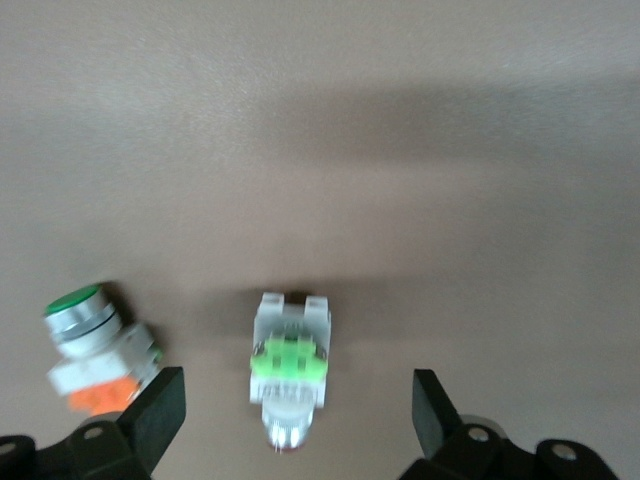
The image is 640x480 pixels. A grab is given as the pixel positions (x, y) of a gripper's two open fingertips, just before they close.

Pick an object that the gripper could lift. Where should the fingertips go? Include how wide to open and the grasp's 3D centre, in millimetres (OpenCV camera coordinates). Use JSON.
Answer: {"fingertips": [[237, 360], [346, 365]], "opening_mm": 58, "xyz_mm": [-17, 63, 206]}

